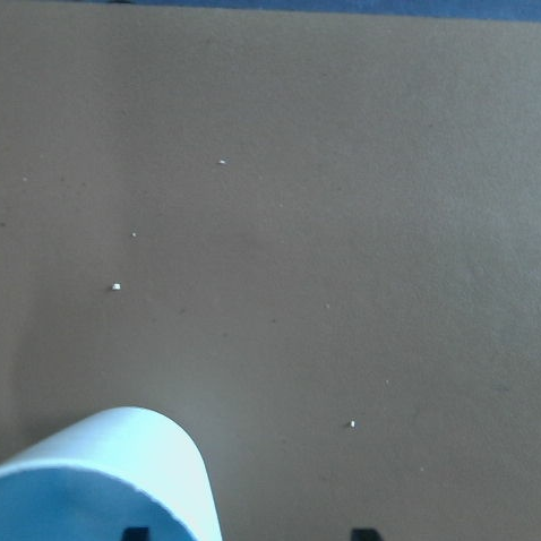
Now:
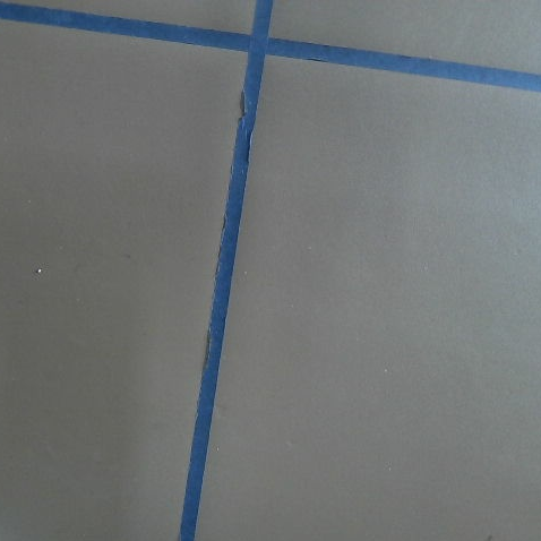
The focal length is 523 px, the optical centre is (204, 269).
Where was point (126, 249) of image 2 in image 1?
[499, 375]
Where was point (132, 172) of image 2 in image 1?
[503, 244]
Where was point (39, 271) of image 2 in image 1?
[351, 424]
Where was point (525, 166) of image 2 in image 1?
out of view
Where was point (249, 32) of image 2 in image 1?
out of view
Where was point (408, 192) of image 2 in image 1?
out of view
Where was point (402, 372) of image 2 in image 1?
out of view
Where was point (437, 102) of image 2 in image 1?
out of view
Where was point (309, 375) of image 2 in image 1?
out of view
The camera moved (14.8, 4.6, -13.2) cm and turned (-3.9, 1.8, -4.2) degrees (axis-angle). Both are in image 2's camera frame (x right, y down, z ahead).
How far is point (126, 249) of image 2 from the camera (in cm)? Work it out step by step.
Match in image 1: (499, 375)
Lens distortion: small
Corrected for the turn = (499, 375) rotated by (3.9, -1.8, 4.2) degrees = (467, 357)
Disparity in x = 467 - 126 = 341 px
Pixels from centre = 467 - 204 = 263 px
Depth = (focal length * move right - pixels from centre * move ahead) / disparity = (523 * 14.8 - 263 * (-13.2)) / 341 = (7740.4 - (-3471.6)) / 341 = 11212 / 341 = 32.9 cm
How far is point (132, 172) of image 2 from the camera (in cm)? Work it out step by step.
Match in image 1: (503, 244)
Lens distortion: small
Corrected for the turn = (503, 244) rotated by (3.9, -1.8, 4.2) degrees = (485, 230)
Disparity in x = 485 - 132 = 353 px
Pixels from centre = 485 - 204 = 281 px
Depth = (focal length * move right - pixels from centre * move ahead) / disparity = (523 * 14.8 - 281 * (-13.2)) / 353 = (7740.4 - (-3709.2)) / 353 = 11449.6 / 353 = 32.4 cm
